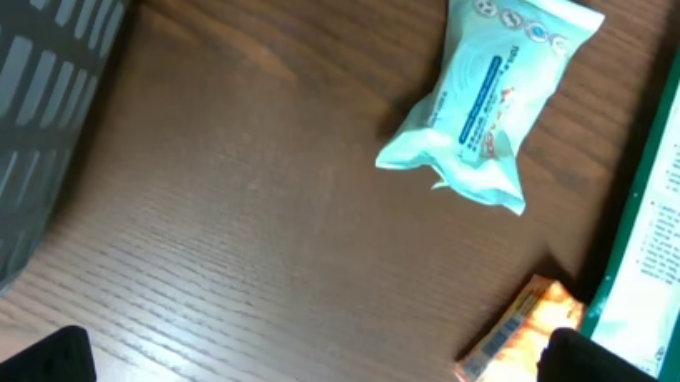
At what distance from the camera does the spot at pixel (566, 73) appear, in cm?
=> 31.9 cm.
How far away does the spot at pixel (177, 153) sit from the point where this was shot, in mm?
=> 294 mm.
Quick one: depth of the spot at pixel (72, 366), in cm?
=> 9.3 cm.
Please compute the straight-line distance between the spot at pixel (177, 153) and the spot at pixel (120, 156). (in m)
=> 0.031 m.
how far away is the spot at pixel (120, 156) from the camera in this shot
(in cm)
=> 29.1 cm.
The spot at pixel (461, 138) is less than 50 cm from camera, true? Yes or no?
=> Yes.
